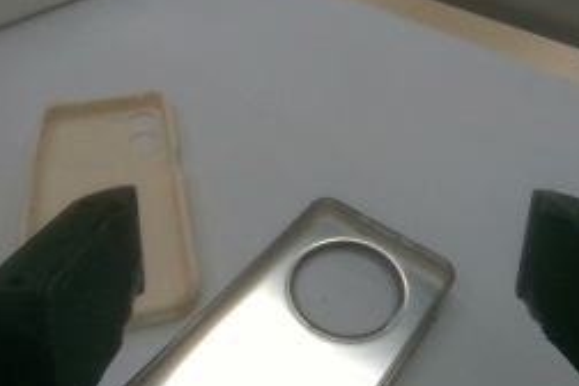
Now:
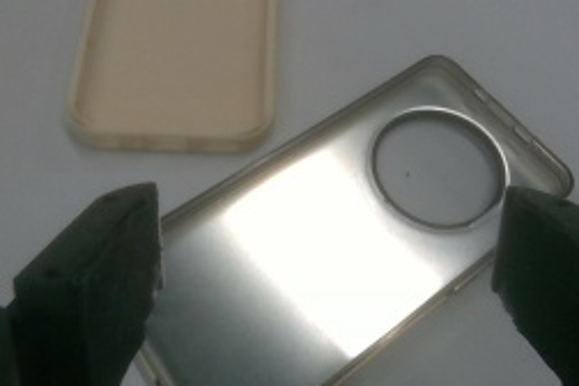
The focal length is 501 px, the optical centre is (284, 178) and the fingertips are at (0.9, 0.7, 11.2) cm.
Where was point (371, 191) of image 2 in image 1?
[297, 321]
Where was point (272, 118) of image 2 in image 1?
[198, 281]
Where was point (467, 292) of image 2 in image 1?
out of view
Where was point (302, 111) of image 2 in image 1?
[222, 272]
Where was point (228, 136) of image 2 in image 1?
[164, 306]
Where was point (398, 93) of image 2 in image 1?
[300, 234]
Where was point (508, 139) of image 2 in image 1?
[397, 249]
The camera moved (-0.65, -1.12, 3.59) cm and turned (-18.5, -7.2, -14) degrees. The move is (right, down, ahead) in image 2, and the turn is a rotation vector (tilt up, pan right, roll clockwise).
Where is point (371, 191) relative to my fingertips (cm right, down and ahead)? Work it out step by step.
Match in image 1: (297, 321)
Lens distortion: small
With the camera's turn undone = (297, 321) rotated by (18.5, 7.2, 14) degrees = (344, 164)
Disparity in x = 344 − 371 = -27 px
Pixels from centre = 344 − 284 = 60 px
Depth = (focal length × move right − pixels from centre × move ahead) / disparity = (501 × (-0.65) − 60 × 3.59) / (-27) = (-325.65 − 215.4) / (-27) = -541.05 / (-27) = 20.0 cm
Right of the camera = (x − centre x) × depth / focal length = (371 − 284) × 20.0 / 501 = 3.5 cm
Down from the camera = (y − centre y) × depth / focal length = (191 − 178) × 20.0 / 501 = 0.5 cm
From the fingertips = (right, down, depth) − fingertips = (3.5, 0.5, 20.0) − (0.9, 0.7, 11.2) = (2.6, -0.2, 8.8) cm
If I closed now, would that point be between the fingertips? no
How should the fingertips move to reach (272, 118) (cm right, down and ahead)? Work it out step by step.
Match in image 1: (198, 281)
Lens distortion: small
With the camera's turn undone = (198, 281) rotated by (18.5, 7.2, 14) degrees = (260, 103)
Disparity in y = 103 − 118 = -15 px
Pixels from centre = 103 − 178 = -75 px
Depth = (focal length × move down − pixels from centre × move ahead) / disparity = (501 × (-1.12) − (-75) × 3.59) / (-15) = (-561.12 − (-269.25)) / (-15) = -291.87 / (-15) = 19.5 cm
Right of the camera = (x − centre x) × depth / focal length = (272 − 284) × 19.5 / 501 = -0.5 cm
Down from the camera = (y − centre y) × depth / focal length = (118 − 178) × 19.5 / 501 = -2.3 cm
From the fingertips = (right, down, depth) − fingertips = (-0.5, -2.3, 19.5) − (0.9, 0.7, 11.2) = (-1.4, -3.0, 8.3) cm
If I closed now, would that point be between the fingertips? no
